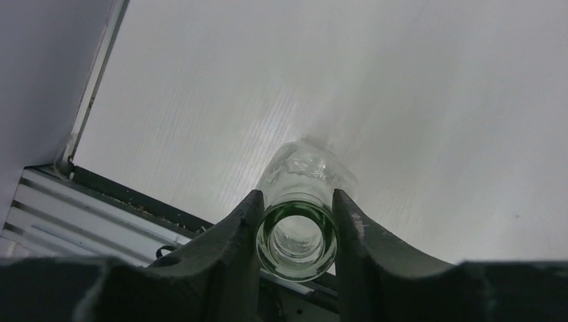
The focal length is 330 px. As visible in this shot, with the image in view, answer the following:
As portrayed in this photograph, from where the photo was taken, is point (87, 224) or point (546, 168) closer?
point (546, 168)

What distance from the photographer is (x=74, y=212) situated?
1.308ft

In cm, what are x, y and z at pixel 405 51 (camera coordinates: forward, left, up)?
(34.7, -13.3, 11.9)

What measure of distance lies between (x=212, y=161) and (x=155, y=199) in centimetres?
8.3

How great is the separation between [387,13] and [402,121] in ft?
0.391

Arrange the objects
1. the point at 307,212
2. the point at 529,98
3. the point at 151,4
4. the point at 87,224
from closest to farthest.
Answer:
the point at 307,212, the point at 529,98, the point at 151,4, the point at 87,224

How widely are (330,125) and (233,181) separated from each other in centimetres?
12.8

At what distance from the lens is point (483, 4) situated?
0.335 meters

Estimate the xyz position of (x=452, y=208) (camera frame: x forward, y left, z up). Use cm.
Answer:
(35.3, -18.9, -5.3)

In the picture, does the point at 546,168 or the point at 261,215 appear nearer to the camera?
the point at 261,215

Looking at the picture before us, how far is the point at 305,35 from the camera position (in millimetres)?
357

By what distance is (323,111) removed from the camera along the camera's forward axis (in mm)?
361

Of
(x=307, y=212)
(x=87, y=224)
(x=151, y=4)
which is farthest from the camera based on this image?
(x=87, y=224)

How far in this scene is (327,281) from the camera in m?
0.377

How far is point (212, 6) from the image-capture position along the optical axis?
14.41 inches

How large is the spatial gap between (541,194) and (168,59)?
1.455 ft

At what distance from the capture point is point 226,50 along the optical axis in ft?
1.206

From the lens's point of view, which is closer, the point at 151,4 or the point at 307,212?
the point at 307,212

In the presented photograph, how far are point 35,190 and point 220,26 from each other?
0.294 meters

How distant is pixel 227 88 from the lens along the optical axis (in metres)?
0.370

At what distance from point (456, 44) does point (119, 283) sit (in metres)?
0.394

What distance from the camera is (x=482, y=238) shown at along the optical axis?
352 mm

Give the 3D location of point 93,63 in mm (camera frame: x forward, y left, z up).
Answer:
(398, 227, 116)
